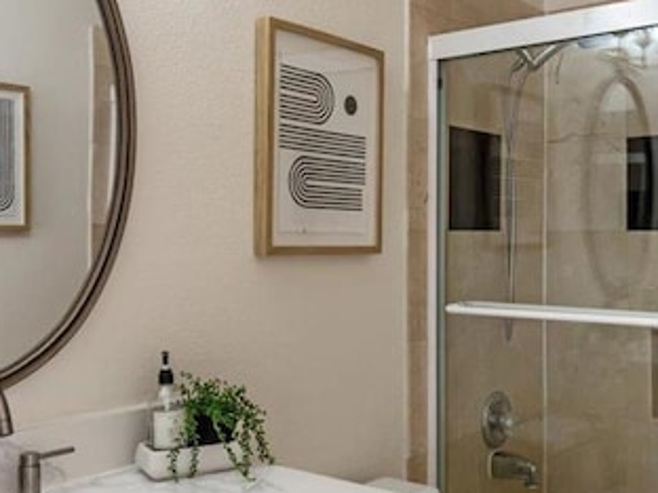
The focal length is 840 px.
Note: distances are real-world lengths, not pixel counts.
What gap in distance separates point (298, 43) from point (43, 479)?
1.05m

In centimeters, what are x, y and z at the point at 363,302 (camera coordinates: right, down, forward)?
(9, 14, 211)

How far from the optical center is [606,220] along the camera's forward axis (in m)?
2.08

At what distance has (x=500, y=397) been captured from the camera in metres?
2.30

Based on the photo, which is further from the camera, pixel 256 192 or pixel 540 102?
pixel 540 102

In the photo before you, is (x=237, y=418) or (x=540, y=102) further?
(x=540, y=102)

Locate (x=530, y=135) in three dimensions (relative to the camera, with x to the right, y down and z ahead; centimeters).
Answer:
(53, -29, 221)

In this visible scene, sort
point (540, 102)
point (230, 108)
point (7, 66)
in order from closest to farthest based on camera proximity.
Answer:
point (7, 66) → point (230, 108) → point (540, 102)

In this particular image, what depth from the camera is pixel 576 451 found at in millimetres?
2227

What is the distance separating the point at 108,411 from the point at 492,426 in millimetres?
1173

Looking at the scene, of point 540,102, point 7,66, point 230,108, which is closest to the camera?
point 7,66

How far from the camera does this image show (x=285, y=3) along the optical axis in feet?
6.22

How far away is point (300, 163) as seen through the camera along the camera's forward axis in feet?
6.24

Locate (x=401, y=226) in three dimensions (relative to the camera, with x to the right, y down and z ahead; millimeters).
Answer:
(195, -53, 2235)

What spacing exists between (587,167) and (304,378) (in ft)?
2.91

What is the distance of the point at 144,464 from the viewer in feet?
4.93

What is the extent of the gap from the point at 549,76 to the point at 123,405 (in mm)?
1323

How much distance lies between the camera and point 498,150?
2.27m

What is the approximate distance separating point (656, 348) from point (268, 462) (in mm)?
1116

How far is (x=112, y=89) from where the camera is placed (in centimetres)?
154

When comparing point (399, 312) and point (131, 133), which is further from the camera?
point (399, 312)

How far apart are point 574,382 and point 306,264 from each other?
82cm

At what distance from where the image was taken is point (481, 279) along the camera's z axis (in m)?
2.28
